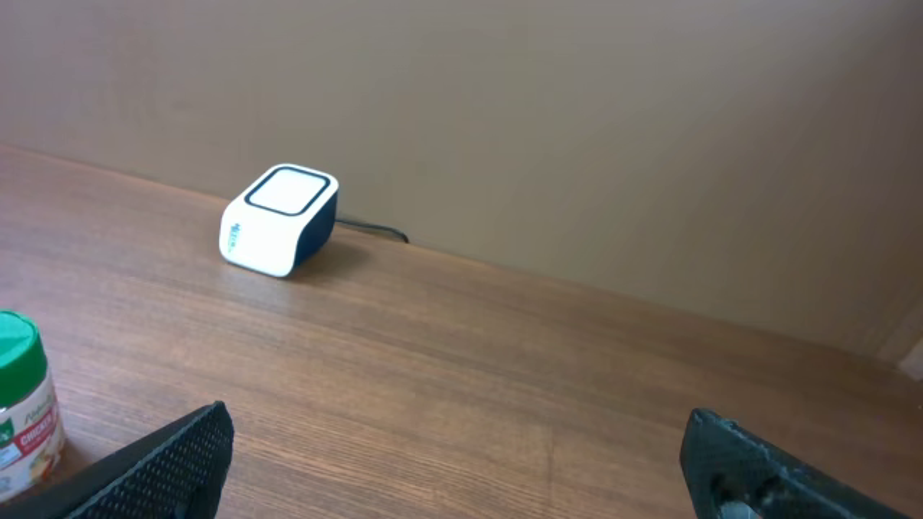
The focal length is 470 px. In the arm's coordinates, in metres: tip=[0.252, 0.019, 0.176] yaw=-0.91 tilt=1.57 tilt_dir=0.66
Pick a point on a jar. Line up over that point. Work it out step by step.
Jar: pixel (31, 417)
Where the gripper would land: below the picture
Offset right in the picture ≈ -0.195 m
Offset up in the picture ≈ 0.112 m
Picture right, in the arm's axes = (cos(yaw), sin(yaw)) = (cos(-0.91), sin(-0.91)) = (0.614, -0.790)
Picture up, in the arm's axes = (-sin(yaw), cos(yaw)) = (0.790, 0.614)
Move = offset right × picture right + offset up × picture up = -0.195 × (0.614, -0.790) + 0.112 × (0.790, 0.614) = (-0.031, 0.223) m
Goal = tip + move = (0.252, 0.019) + (-0.031, 0.223) = (0.221, 0.242) m
Distance to move = √((-0.031)² + 0.223²) = 0.225 m
Already lined up (within 0.02 m)? 0.225 ≥ 0.02, so no
